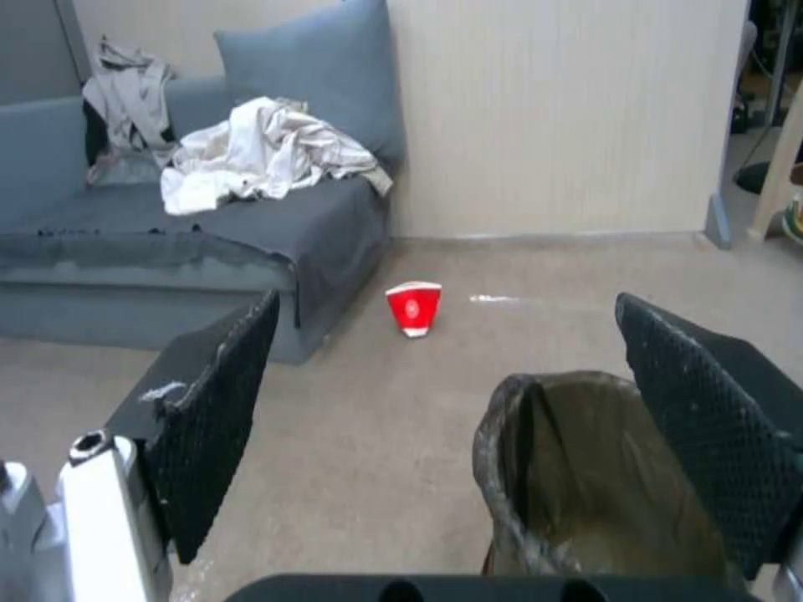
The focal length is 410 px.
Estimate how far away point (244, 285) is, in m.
1.01
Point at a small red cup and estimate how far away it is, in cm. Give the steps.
Position in the image: (412, 308)
Edges: (394, 317), (440, 299)
Span in the image = √((440 - 394)² + (317 - 299)²) = 49 px
Real span ≈ 13.0 cm
Depth = focal length × real span / span in the image = 410 × 13.0 / 49 = 108.8 cm
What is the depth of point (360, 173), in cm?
133.0
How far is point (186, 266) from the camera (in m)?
1.05
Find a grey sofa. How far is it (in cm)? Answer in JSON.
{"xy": [168, 243], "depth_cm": 104.4}
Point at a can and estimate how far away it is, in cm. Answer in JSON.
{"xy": [585, 476], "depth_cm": 54.9}
